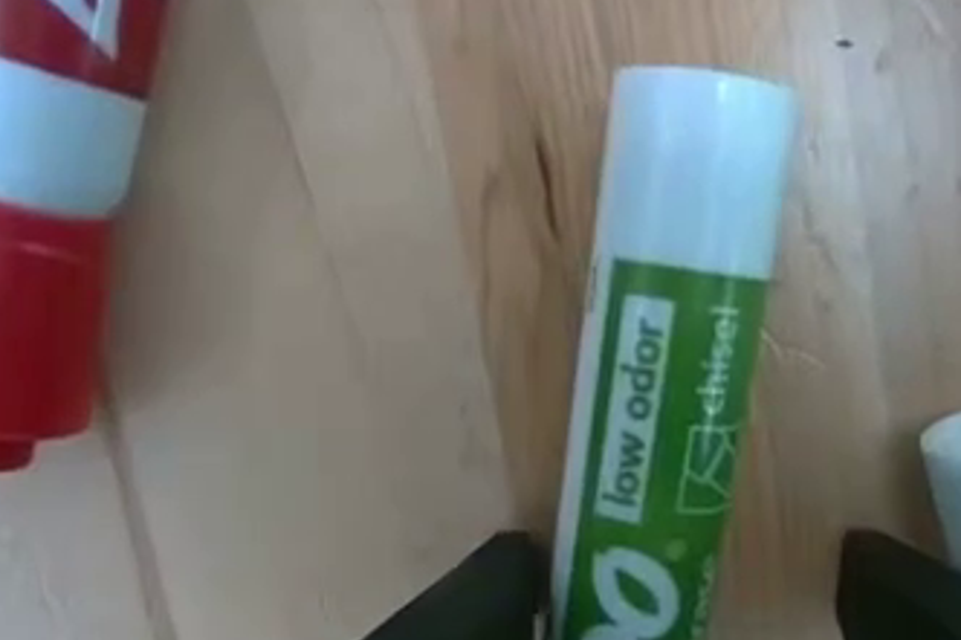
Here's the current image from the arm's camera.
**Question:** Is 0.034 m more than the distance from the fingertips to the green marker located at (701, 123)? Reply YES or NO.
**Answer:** NO

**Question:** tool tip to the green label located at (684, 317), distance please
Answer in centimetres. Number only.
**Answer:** 4

